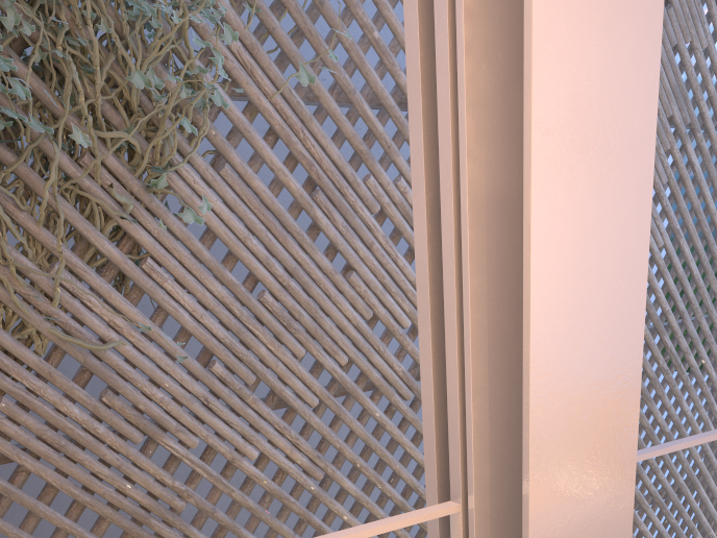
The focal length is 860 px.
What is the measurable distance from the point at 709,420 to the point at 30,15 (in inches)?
126

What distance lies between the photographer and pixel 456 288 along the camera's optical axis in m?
0.84

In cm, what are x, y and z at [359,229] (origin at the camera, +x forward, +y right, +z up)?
(269, 0, 10)

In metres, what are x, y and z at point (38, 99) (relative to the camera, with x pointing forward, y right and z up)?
(2.16, -0.67, 0.32)

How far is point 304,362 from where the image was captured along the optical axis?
4.08 meters

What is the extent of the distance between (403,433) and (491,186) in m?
2.10

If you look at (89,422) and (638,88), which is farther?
(89,422)

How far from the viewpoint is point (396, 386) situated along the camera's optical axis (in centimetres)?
277

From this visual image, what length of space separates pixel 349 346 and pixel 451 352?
181 centimetres

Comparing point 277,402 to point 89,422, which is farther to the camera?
point 277,402

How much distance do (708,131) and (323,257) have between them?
2.04 metres

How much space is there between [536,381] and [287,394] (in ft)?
5.86

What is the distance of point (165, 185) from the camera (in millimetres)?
2284

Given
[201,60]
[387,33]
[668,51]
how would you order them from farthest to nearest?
[387,33], [668,51], [201,60]

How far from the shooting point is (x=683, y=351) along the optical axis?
3872mm

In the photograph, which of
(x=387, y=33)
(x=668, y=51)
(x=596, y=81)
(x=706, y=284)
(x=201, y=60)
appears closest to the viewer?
(x=596, y=81)

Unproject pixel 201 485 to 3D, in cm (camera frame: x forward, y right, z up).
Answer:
(378, -70, -89)

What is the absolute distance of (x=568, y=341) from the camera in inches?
31.0

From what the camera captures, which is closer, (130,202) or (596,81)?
(596,81)

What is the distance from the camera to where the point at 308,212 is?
258cm

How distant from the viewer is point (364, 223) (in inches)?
107

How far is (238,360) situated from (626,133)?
1719 millimetres

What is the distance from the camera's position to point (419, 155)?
88cm
